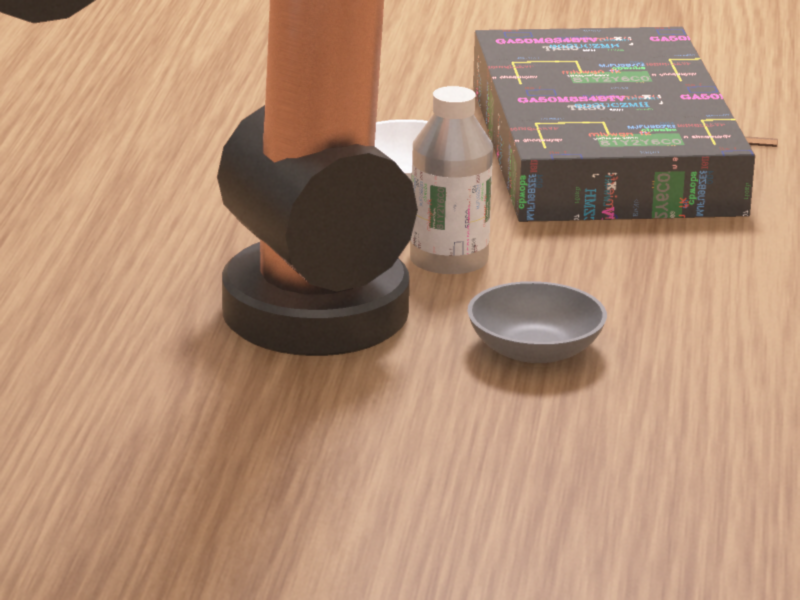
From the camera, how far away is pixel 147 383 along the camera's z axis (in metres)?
1.696

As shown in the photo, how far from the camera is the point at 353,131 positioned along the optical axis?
1.698 m

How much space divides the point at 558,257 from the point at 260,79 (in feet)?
1.367

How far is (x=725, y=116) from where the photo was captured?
199.7 centimetres

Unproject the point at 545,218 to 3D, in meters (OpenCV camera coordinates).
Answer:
(0.110, -0.062, 1.937)

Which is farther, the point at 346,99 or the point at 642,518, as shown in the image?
the point at 346,99

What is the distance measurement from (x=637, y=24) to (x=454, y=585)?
0.958 m

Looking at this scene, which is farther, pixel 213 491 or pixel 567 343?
pixel 567 343

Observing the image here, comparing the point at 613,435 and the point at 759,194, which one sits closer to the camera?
the point at 613,435

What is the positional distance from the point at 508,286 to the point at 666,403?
0.156 m

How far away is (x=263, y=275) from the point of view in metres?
1.764

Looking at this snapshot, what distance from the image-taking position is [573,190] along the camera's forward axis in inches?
75.95

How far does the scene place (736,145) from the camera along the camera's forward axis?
1.945 metres

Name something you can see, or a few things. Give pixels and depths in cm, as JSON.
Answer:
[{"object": "bottle", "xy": [452, 187], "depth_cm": 182.3}, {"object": "bowl", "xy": [536, 320], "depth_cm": 177.6}]

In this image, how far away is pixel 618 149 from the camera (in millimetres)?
1934

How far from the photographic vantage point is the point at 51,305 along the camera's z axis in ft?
5.893

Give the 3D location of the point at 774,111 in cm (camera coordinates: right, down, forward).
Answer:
(31.4, -15.8, 214.6)

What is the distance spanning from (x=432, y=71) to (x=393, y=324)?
0.508m
